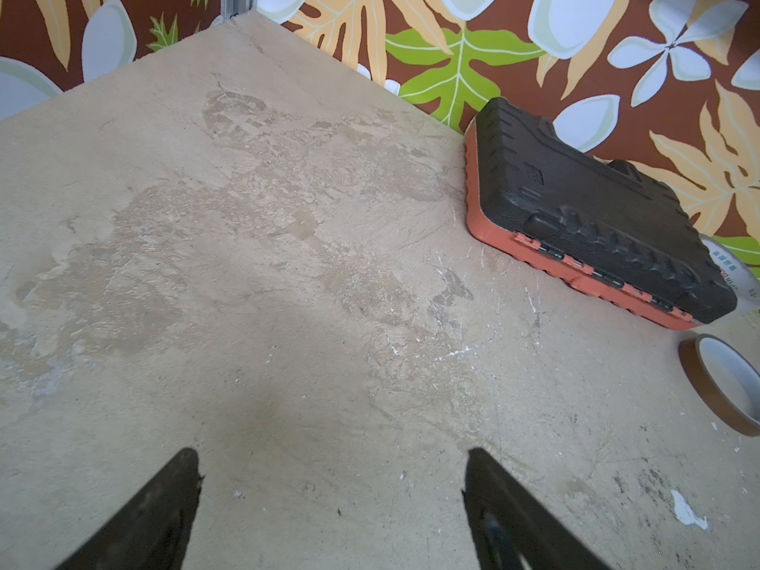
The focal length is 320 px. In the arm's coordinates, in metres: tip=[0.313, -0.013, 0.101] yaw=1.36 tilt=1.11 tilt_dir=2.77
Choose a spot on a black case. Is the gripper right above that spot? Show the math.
Black case: pixel (609, 217)
Where the gripper would land: (273, 498)
Error right in the image ~ 0.289 m
Error up in the image ~ 0.212 m
Image right, in the arm's axes = (cos(yaw), sin(yaw)) = (cos(1.36), sin(1.36)) = (0.209, 0.978)
Image up, in the arm's axes = (-sin(yaw), cos(yaw)) = (-0.978, 0.209)
Move = error right * image right + error up * image up = 0.289 * (0.209, 0.978) + 0.212 * (-0.978, 0.209) = (-0.147, 0.327) m
Goal = tip + move = (0.313, -0.013) + (-0.147, 0.327) = (0.166, 0.314) m
Length of the move = sqrt((-0.147)**2 + 0.327**2) = 0.359 m
Lined up (within 0.02 m)? 0.359 >= 0.02, so no
